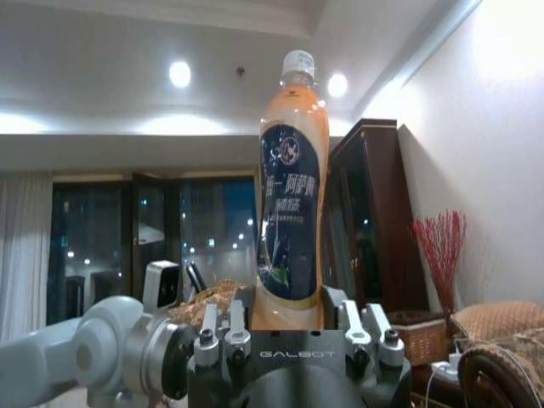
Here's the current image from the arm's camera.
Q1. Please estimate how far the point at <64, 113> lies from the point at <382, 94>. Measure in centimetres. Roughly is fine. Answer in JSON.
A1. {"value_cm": 322}

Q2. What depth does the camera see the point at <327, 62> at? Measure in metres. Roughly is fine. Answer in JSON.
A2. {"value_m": 2.71}

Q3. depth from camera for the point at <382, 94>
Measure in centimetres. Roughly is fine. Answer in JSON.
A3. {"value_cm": 306}

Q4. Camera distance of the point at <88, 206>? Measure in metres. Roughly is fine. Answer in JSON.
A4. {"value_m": 3.35}

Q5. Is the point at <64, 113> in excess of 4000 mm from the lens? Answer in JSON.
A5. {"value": false}

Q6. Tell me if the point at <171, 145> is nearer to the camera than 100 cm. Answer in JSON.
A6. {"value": false}

